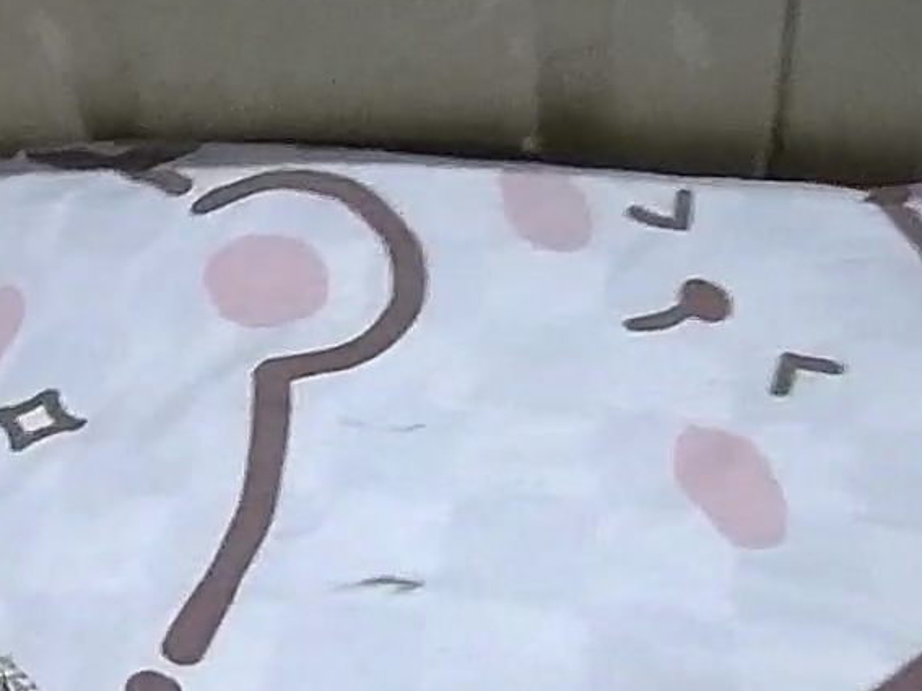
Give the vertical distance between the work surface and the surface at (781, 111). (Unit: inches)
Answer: ~0.8 in
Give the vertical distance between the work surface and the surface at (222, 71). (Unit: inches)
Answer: ~1.3 in
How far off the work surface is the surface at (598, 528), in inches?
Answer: ~0.0 in
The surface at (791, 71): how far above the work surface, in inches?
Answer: ~1.6 in
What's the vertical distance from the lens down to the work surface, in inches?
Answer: ~10.6 in
